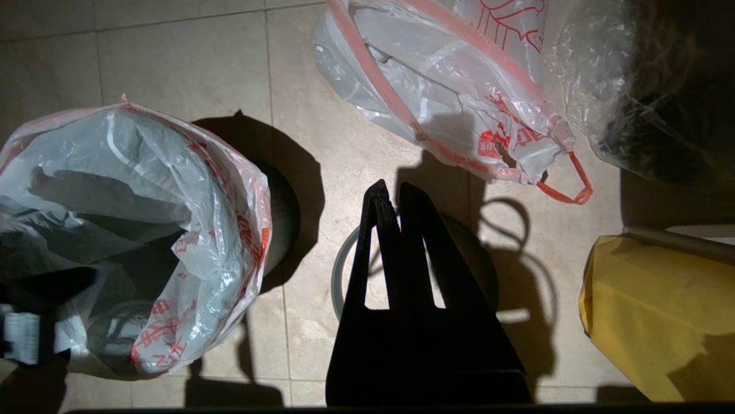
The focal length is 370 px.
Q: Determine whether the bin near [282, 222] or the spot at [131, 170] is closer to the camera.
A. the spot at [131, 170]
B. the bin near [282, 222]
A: A. the spot at [131, 170]
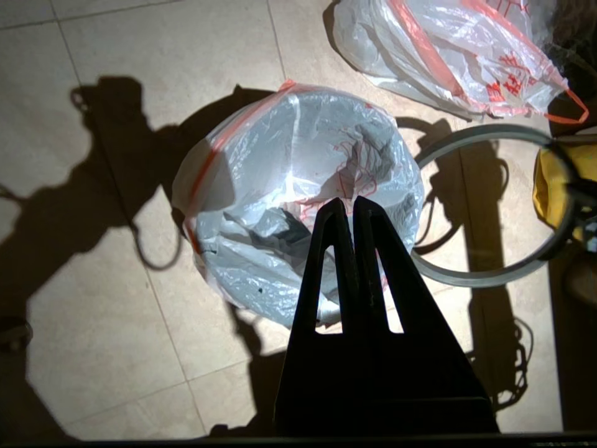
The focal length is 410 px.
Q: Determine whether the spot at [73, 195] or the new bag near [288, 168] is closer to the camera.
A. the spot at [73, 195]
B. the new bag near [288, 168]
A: B. the new bag near [288, 168]
